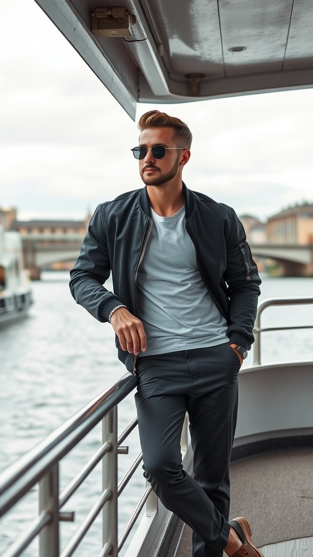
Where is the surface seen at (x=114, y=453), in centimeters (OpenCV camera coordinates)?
(-11, 45, 149)

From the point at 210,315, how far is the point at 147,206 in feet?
1.23

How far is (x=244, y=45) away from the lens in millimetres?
2404

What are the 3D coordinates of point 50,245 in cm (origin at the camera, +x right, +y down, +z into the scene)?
(-612, -189, 3344)

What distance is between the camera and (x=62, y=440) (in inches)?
40.9

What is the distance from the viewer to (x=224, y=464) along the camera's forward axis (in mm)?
1776

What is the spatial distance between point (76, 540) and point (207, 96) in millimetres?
2251

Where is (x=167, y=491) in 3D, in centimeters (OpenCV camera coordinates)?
(3, 56, 153)

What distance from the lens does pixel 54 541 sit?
98 cm

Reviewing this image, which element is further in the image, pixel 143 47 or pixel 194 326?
pixel 143 47

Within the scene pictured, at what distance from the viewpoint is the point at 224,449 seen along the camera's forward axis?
5.78ft

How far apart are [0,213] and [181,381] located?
132 ft

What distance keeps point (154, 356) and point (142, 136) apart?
0.64 meters

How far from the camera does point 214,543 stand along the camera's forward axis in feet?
5.37

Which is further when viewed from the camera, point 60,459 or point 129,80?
point 129,80

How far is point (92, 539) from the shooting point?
10.1m

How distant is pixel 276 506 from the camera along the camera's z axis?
265 centimetres

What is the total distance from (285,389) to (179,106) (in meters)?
1.73

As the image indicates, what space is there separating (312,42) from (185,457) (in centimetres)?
188

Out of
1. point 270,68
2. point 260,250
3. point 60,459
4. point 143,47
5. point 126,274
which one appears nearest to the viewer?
point 60,459

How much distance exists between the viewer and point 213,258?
5.66 feet

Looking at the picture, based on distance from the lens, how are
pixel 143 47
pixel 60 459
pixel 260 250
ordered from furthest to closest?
1. pixel 260 250
2. pixel 143 47
3. pixel 60 459

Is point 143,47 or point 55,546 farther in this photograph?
point 143,47
